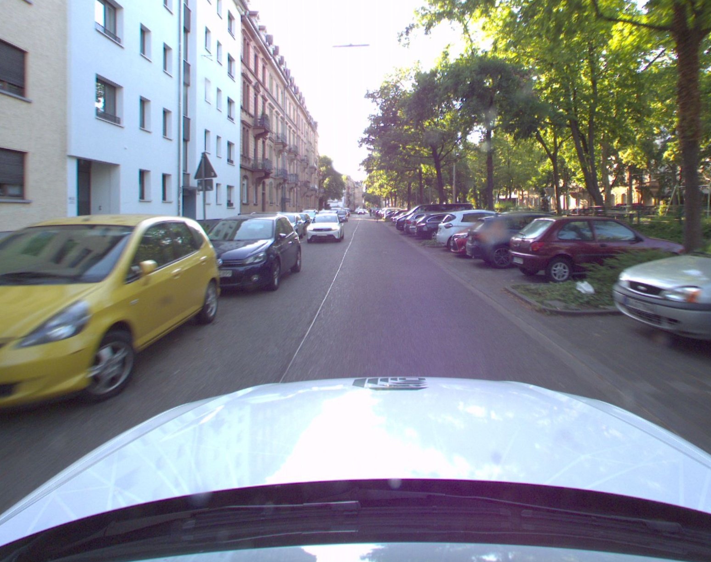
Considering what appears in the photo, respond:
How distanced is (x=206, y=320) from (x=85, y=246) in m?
1.75

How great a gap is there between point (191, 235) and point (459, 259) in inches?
387

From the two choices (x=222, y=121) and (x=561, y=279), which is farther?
(x=222, y=121)

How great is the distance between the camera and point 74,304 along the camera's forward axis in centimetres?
379

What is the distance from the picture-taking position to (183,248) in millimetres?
6007

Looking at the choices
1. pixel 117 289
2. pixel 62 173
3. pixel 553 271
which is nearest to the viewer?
pixel 117 289

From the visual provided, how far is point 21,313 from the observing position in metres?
3.63

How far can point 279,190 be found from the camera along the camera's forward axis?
160 ft

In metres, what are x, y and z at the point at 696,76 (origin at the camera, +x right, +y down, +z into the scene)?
(5.86, -3.42, 6.85)

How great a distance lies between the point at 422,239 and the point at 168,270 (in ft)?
66.4

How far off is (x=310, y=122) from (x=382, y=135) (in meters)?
42.1

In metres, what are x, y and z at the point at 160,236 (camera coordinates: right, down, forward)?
(-2.22, -0.53, 5.26)

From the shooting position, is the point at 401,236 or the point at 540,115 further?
the point at 401,236

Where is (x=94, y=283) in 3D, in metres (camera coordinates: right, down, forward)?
(-2.26, 0.00, 4.09)

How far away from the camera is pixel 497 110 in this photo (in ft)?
67.3

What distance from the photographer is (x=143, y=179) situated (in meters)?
19.2

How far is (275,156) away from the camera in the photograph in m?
46.0

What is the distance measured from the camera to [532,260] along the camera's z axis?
915 cm

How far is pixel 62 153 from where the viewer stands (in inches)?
544

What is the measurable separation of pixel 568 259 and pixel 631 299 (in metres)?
3.79

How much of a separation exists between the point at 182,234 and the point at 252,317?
1.55 m

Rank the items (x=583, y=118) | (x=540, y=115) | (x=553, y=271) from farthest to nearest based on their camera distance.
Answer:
(x=583, y=118), (x=540, y=115), (x=553, y=271)
